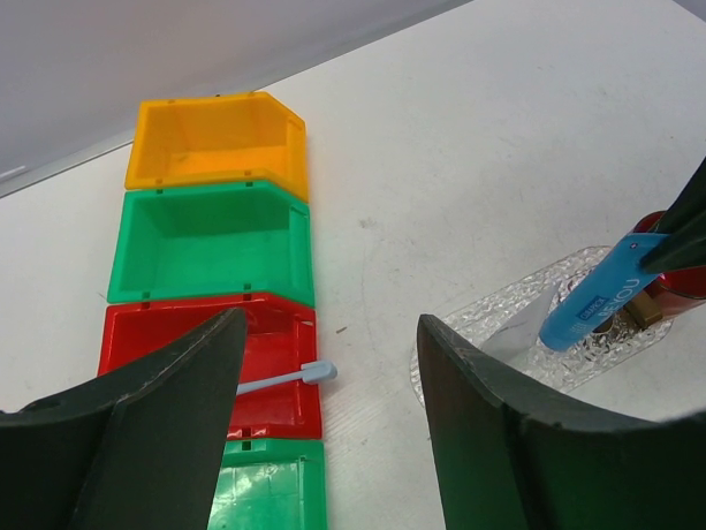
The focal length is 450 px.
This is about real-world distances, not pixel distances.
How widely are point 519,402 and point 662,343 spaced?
0.474m

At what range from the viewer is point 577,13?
2.260ft

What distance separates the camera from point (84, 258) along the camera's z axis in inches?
19.69

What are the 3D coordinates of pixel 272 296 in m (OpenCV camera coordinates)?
(-0.071, 0.028, 0.397)

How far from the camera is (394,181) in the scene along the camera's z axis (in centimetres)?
54.6

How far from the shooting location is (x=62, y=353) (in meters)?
0.450

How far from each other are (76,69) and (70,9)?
0.228 feet

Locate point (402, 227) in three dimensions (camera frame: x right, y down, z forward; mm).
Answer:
(56, -42, 516)

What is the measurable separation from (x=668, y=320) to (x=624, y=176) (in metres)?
0.185

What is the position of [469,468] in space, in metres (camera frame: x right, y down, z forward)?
(0.022, 0.038, 0.085)

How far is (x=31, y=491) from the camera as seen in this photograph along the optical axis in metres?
0.054

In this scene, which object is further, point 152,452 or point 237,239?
point 237,239

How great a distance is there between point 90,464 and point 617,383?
48.2cm

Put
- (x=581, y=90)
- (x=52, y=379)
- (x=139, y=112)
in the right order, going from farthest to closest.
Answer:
1. (x=581, y=90)
2. (x=139, y=112)
3. (x=52, y=379)

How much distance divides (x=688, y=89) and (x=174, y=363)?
758mm

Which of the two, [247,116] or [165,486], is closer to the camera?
[165,486]

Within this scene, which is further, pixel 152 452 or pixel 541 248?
pixel 541 248

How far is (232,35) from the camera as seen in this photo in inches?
23.04

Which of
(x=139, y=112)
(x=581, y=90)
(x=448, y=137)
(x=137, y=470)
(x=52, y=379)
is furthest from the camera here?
(x=581, y=90)

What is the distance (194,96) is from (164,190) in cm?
24.8

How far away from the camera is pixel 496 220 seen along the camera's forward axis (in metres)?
0.520

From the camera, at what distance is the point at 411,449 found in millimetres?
408

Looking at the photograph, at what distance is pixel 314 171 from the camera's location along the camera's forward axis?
552 millimetres
